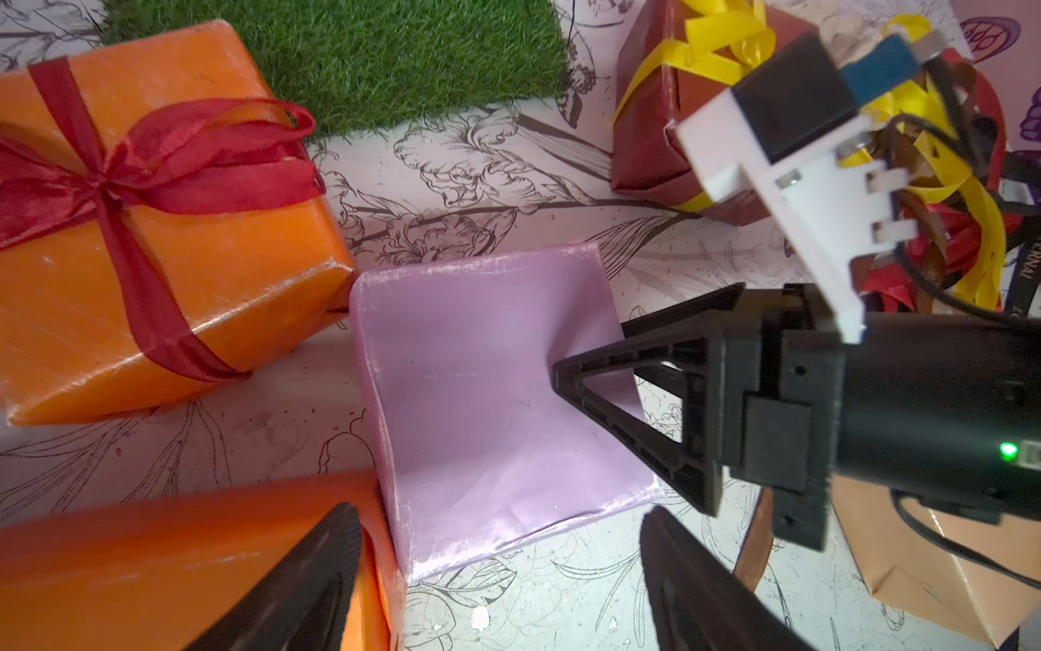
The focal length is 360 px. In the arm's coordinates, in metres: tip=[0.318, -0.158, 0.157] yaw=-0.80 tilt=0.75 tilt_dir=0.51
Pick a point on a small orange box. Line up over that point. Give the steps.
Small orange box: at (258, 272)
Where the gripper would land: (466, 481)
Offset right in the picture: about -0.093 m
Offset up in the picture: about 0.082 m
Picture right, in the arm's axes = (cos(yaw), sin(yaw)) = (cos(-0.80), sin(-0.80)) = (0.697, -0.717)
Picture up, in the arm's axes = (-sin(yaw), cos(yaw)) = (0.717, 0.697)
Move = offset right * picture right + offset up * picture up = -0.093 * (0.697, -0.717) + 0.082 * (0.717, 0.697) = (-0.006, 0.124) m
Target = tip + move = (0.318, -0.158) + (-0.006, 0.124) = (0.312, -0.034) m
Length of the move = sqrt((-0.006)^2 + 0.124^2) = 0.124 m
Lined up to begin with (within 0.02 m)? 0.124 >= 0.02, so no
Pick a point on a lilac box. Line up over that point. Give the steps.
Lilac box: at (500, 468)
Where the gripper would land: (466, 481)
Offset right in the picture: about 0.015 m
Offset up in the picture: about 0.004 m
Picture right, in the arm's axes = (cos(yaw), sin(yaw)) = (cos(-0.80), sin(-0.80)) = (0.697, -0.717)
Picture up, in the arm's axes = (-sin(yaw), cos(yaw)) = (0.717, 0.697)
Move = offset right * picture right + offset up * picture up = 0.015 * (0.697, -0.717) + 0.004 * (0.717, 0.697) = (0.013, -0.008) m
Target = tip + move = (0.318, -0.158) + (0.013, -0.008) = (0.331, -0.166) m
Length of the move = sqrt(0.013^2 + (-0.008)^2) = 0.015 m
Lined up to begin with (within 0.02 m)? 0.015 < 0.02, so yes
